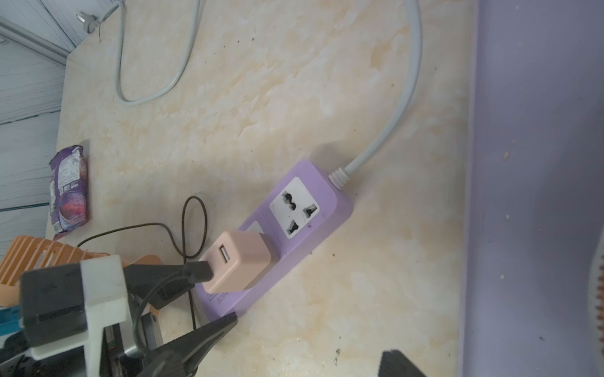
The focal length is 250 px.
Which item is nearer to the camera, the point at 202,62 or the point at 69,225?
the point at 202,62

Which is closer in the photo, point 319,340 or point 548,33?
point 548,33

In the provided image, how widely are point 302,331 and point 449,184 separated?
0.490 ft

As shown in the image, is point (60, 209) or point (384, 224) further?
point (60, 209)

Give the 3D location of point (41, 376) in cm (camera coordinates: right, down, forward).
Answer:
(-18.2, 12.3, 15.2)

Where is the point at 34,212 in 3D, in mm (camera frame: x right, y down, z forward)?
(-651, 55, 555)

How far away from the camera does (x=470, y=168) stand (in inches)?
6.54

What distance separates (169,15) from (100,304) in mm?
397

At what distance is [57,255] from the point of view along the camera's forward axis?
0.701 ft

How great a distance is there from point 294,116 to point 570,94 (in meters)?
0.174

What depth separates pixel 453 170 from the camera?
171mm

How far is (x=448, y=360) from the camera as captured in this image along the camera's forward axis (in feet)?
0.506

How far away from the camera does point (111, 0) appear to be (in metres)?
0.487

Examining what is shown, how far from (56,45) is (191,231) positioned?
2.163ft

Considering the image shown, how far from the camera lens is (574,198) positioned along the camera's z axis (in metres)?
0.140

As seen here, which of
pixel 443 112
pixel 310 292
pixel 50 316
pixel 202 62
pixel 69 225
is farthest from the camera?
pixel 69 225

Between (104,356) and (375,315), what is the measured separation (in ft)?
0.640

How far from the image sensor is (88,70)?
509mm

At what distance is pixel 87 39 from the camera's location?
0.536 m

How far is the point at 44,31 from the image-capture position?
54.7 cm

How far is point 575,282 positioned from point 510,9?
5.80 inches

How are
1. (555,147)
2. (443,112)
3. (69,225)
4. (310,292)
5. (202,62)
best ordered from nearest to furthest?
1. (555,147)
2. (443,112)
3. (310,292)
4. (202,62)
5. (69,225)

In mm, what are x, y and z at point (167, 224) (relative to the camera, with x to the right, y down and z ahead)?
(-173, 43, 306)
